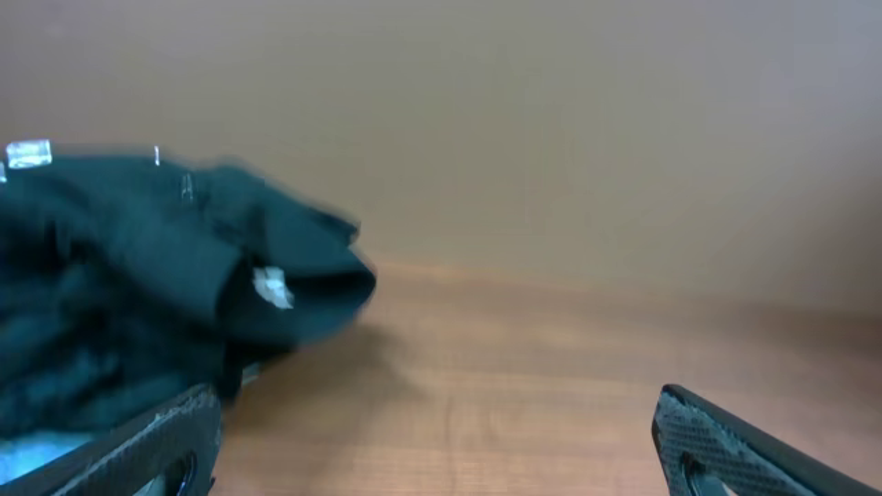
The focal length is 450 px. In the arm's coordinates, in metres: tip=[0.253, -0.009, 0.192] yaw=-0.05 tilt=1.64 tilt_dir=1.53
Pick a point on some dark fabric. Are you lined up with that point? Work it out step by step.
Dark fabric: at (139, 318)
Going straight down, the gripper lands: below the picture
Gap right in the picture ≈ -0.155 m
Gap up in the picture ≈ 0.142 m
Picture right, in the arm's axes = (cos(yaw), sin(yaw)) = (cos(-0.05), sin(-0.05)) = (0.999, -0.050)
Picture up, in the arm's axes = (-sin(yaw), cos(yaw)) = (0.050, 0.999)
Move = gap right * picture right + gap up * picture up = -0.155 * (0.999, -0.050) + 0.142 * (0.050, 0.999) = (-0.148, 0.150) m
Goal = tip + move = (0.253, -0.009) + (-0.148, 0.150) = (0.105, 0.141) m
Distance to move = sqrt((-0.148)^2 + 0.150^2) = 0.211 m
Lined up (within 0.02 m)? 0.211 >= 0.02, so no
